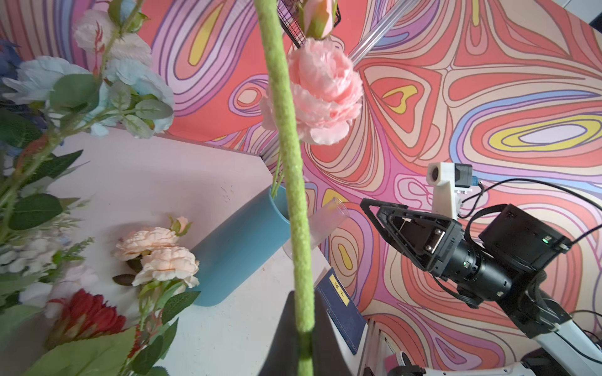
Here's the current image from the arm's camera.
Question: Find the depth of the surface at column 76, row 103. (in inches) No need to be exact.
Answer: 8in

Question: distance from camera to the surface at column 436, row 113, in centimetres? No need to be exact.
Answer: 68cm

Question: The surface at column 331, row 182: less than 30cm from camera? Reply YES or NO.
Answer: NO

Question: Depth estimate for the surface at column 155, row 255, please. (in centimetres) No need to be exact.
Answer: 28cm

